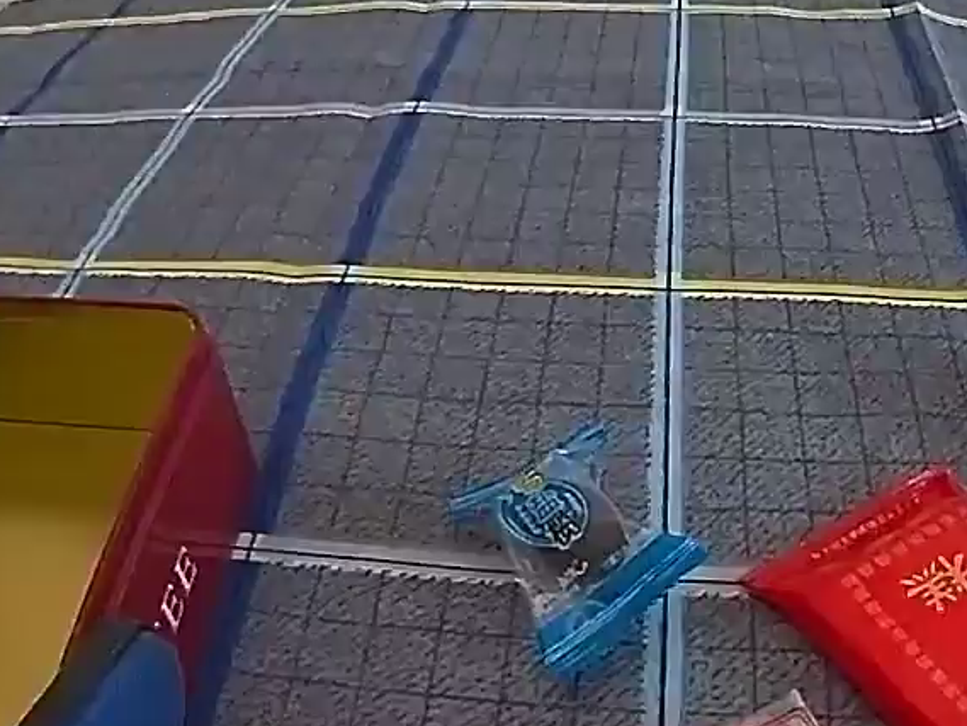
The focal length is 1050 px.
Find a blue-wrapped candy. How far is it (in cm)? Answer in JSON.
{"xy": [588, 578], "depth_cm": 22.7}
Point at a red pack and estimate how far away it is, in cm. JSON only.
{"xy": [918, 594], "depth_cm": 22.4}
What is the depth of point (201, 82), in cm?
44.8
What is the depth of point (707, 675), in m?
0.224
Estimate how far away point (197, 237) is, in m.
0.354
